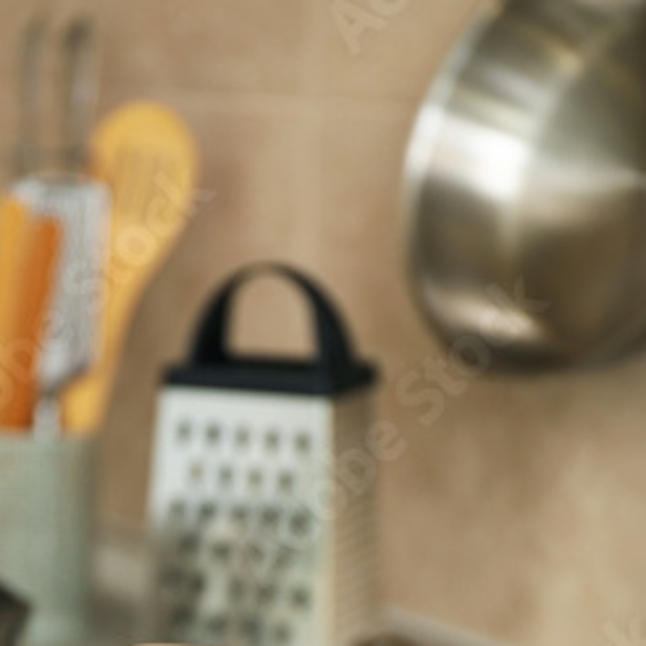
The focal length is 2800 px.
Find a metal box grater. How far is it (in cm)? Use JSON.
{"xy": [266, 492], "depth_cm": 132.7}
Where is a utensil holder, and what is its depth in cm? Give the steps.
Position in the image: (30, 523)
Edge pixels: (1, 434), (69, 642)
Size in pixels = sqrt((69 - 1)^2 + (642 - 434)^2) = 219 px
Actual size: about 11.9 cm
Distance from the camera = focal length * actual size / size in pixels = 2800 * 11.9 / 219 = 152.1 cm
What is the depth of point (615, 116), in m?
1.24
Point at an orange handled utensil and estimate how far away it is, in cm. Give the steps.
Position in the image: (17, 311)
Edge pixels: (6, 429), (24, 206)
Size in pixels = sqrt((24 - 6)^2 + (429 - 206)^2) = 224 px
Actual size: about 11.9 cm
Distance from the camera = focal length * actual size / size in pixels = 2800 * 11.9 / 224 = 148.8 cm
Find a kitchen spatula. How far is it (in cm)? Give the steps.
Position in the image: (135, 232)
Edge pixels: (87, 431), (161, 106)
Size in pixels = sqrt((161 - 87)^2 + (431 - 106)^2) = 333 px
Actual size: about 18.0 cm
Distance from the camera = focal length * actual size / size in pixels = 2800 * 18.0 / 333 = 151.4 cm
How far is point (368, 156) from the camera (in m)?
1.47
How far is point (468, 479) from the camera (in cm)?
144.5
